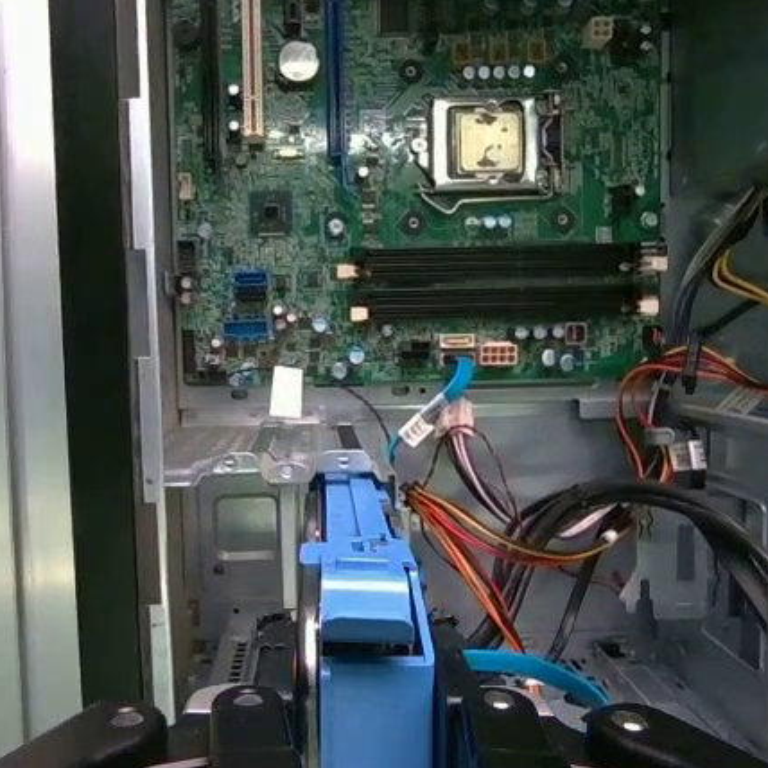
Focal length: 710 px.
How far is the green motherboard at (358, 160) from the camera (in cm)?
35.9
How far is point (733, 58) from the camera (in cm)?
31.0
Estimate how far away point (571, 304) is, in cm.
35.6
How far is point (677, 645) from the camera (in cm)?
35.5
